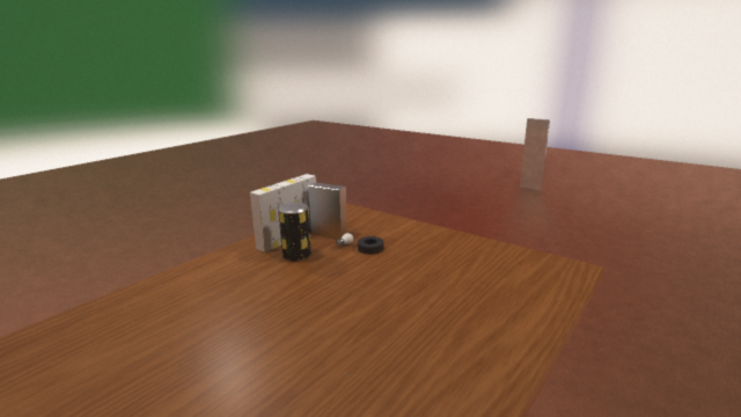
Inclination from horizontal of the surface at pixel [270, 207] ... 90 degrees
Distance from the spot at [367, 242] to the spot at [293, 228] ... 0.194 m
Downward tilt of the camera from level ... 20 degrees
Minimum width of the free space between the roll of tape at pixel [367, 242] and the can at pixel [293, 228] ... 0.110 m
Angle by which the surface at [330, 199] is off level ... 90 degrees
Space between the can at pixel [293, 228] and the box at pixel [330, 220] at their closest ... 0.090 m
